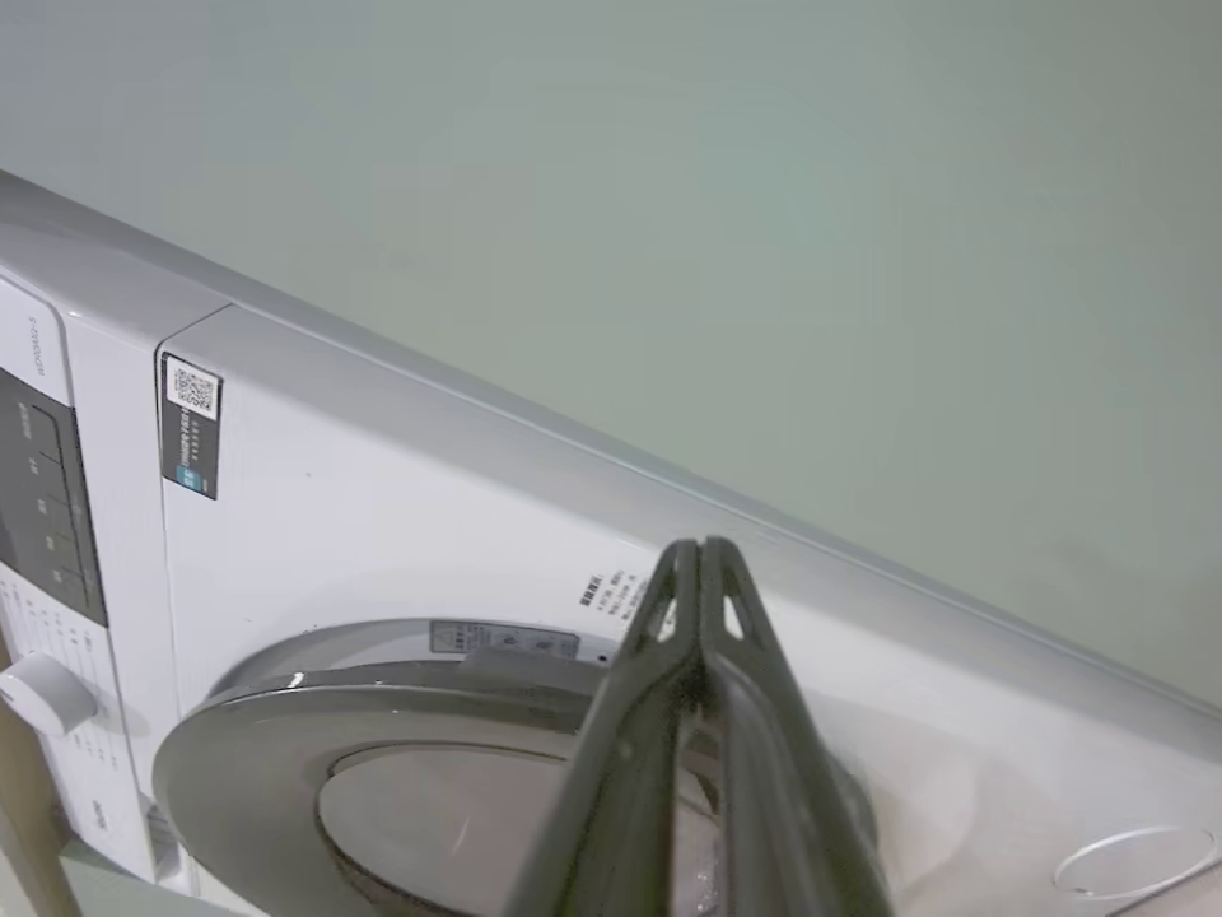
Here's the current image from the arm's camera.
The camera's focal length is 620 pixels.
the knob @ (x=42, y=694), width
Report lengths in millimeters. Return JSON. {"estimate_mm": 56}
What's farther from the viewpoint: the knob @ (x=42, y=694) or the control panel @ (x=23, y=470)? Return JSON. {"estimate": "knob"}
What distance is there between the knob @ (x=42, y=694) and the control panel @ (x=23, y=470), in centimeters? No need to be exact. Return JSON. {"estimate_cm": 18}
